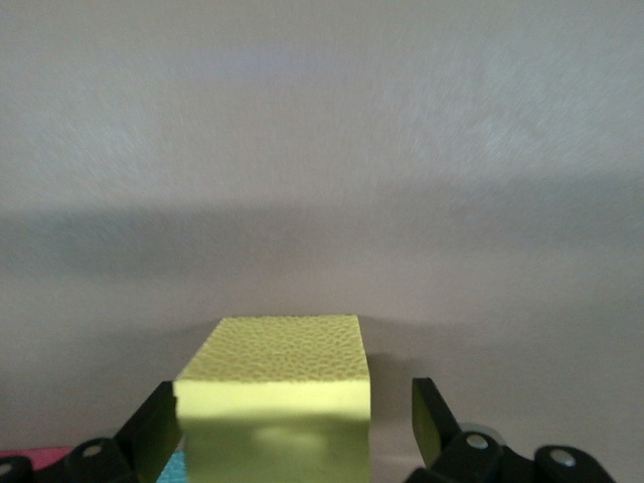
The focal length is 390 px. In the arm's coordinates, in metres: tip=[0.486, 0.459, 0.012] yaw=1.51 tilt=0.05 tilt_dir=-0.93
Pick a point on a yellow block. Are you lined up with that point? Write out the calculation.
Yellow block: at (277, 393)
Where the gripper would land: (298, 384)
Gap right in the image ~ 0.000 m
Gap up in the image ~ 0.024 m, after correcting for the viewing angle (in raw pixels, the point is below the landing spot)
Image right, in the arm's axes = (cos(yaw), sin(yaw)) = (cos(1.51), sin(1.51)) = (0.061, 0.998)
Image up, in the arm's axes = (-sin(yaw), cos(yaw)) = (-0.998, 0.061)
Move = gap right * image right + gap up * image up = 0.000 * (0.061, 0.998) + 0.024 * (-0.998, 0.061) = (-0.024, 0.001) m
New position = tip + move = (0.486, 0.459) + (-0.024, 0.001) = (0.462, 0.460) m
Distance to move = sqrt((-0.024)**2 + 0.001**2) = 0.024 m
Lined up (within 0.02 m)? 0.024 >= 0.02, so no
